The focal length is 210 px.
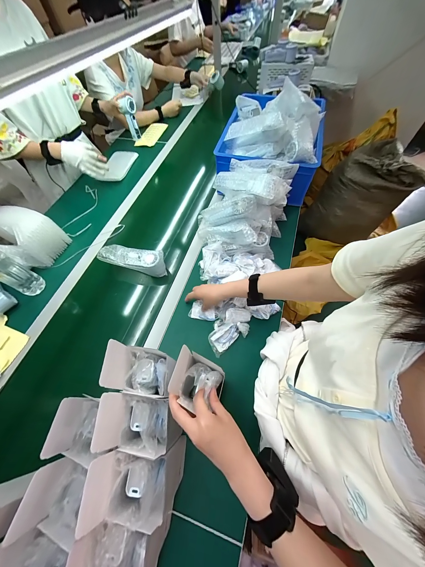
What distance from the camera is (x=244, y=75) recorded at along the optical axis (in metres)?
1.411

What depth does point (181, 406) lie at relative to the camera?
1.057 ft

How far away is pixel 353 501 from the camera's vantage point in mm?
181

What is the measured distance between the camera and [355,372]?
0.211m

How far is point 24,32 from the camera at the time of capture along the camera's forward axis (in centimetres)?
63.6

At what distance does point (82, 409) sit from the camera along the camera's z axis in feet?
1.085

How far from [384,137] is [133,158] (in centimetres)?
146.6

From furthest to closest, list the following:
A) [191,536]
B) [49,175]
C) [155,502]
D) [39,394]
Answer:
[49,175], [39,394], [191,536], [155,502]

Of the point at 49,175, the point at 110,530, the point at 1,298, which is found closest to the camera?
the point at 110,530

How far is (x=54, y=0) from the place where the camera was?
1609 millimetres

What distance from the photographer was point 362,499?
6.88 inches

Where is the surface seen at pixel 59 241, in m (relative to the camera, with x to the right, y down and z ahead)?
(-0.524, -0.144, 0.714)

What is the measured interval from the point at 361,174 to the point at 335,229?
1.083 feet

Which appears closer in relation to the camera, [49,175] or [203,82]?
[49,175]

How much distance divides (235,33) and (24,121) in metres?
1.977

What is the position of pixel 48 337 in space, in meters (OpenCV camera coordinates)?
(-0.616, 0.202, 0.784)

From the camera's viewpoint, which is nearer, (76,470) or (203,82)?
(76,470)

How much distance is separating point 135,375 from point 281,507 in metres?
0.271

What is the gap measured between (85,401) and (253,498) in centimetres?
28.1

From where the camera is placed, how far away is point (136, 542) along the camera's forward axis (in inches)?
11.32

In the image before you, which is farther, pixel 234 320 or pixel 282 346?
pixel 234 320

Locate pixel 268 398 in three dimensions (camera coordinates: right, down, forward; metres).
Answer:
(0.105, 0.215, 0.391)

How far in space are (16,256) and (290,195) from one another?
92.5 centimetres
